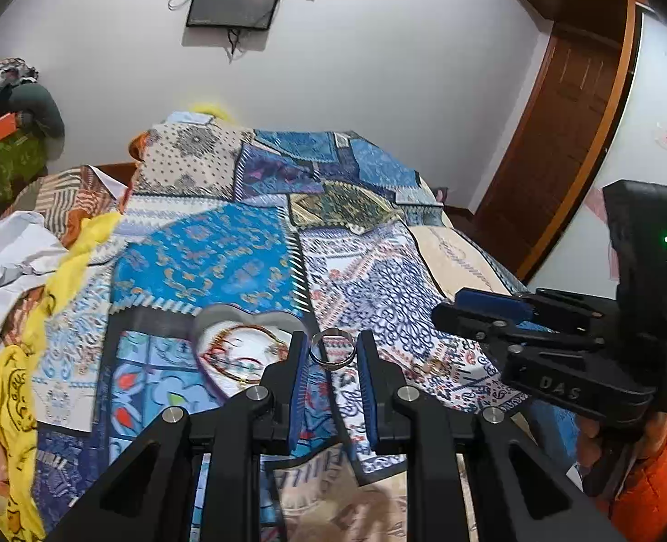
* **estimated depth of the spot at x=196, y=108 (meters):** 1.119
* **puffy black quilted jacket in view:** No
